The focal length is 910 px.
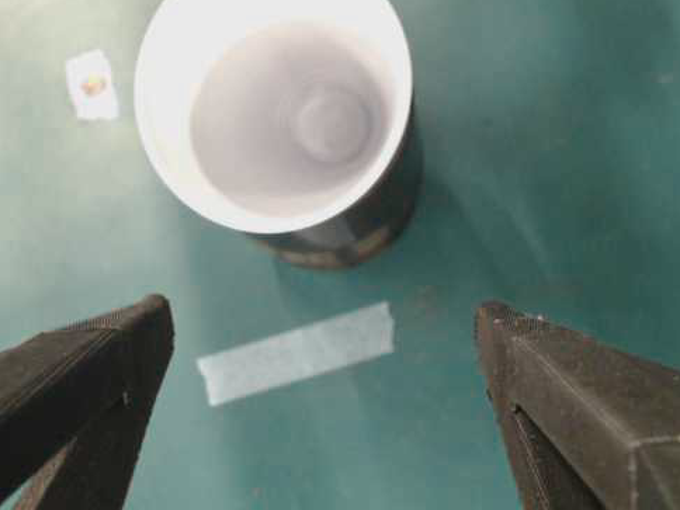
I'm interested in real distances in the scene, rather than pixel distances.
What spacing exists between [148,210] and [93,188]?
2.5 cm

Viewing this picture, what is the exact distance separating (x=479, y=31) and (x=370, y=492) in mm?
174

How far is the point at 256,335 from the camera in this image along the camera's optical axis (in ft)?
1.076

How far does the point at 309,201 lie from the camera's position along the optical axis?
0.286 m

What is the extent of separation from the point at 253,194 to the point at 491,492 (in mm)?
124

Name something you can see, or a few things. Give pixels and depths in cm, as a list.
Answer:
- holder (358,231): 28.4 cm
- cup (273,90): 31.6 cm

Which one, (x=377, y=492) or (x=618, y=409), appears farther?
(x=377, y=492)

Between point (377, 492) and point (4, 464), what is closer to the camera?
point (4, 464)

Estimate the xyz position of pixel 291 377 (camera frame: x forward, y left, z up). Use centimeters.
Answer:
(32.1, 1.7, -4.3)

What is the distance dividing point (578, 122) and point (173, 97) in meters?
0.145

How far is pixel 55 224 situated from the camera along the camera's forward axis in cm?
35.4

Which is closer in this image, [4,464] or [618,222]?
[4,464]

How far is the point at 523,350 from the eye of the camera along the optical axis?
0.406ft

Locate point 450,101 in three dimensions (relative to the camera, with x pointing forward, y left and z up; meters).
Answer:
(0.341, -0.041, 0.056)

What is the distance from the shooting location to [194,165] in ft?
0.907

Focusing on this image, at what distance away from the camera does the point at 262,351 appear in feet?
1.069

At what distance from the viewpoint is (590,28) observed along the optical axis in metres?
0.339

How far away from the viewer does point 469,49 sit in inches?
13.59
